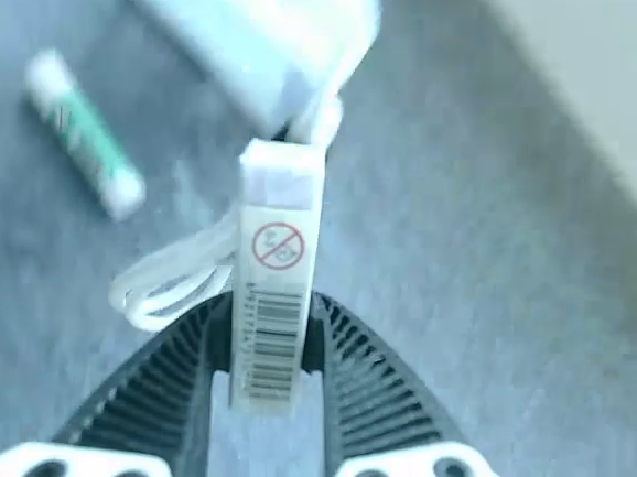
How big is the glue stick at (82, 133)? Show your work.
Actual size ~ 9.5 cm
Edge pixels: (33, 60), (134, 210)
Size in the image = sqrt((134 - 33)**2 + (210 - 60)**2) = 181 px
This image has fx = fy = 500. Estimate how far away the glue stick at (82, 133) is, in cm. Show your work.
Distance = focal length * actual size / size in the image = 500 * 9.5 / 181 = 26.2 cm
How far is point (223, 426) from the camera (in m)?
0.25
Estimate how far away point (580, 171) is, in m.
0.40
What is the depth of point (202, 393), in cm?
9.3
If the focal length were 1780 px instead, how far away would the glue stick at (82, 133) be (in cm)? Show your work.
Distance = focal length * actual size / size in the image = 1780 * 9.5 / 181 = 93.4 cm
